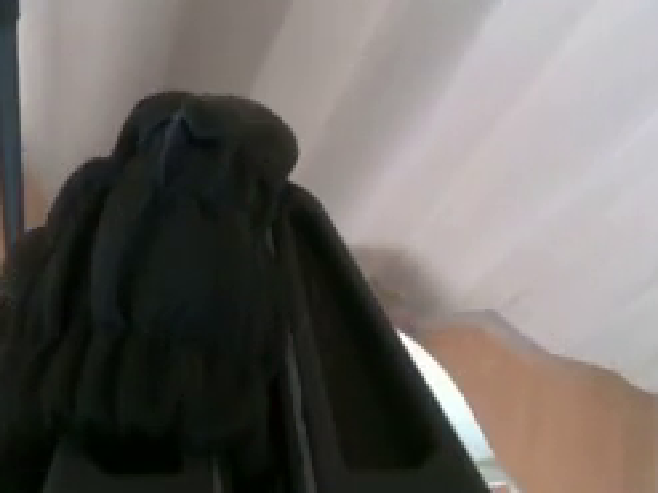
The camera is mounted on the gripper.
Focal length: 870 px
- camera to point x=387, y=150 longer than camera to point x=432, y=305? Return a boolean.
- false
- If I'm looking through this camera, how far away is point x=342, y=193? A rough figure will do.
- 45in
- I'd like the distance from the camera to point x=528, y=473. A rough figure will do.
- 55in
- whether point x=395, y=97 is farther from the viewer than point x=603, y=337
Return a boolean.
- false
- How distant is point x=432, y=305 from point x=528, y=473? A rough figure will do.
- 11in
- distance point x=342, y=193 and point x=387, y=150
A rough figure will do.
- 5in
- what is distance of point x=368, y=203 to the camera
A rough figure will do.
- 45in
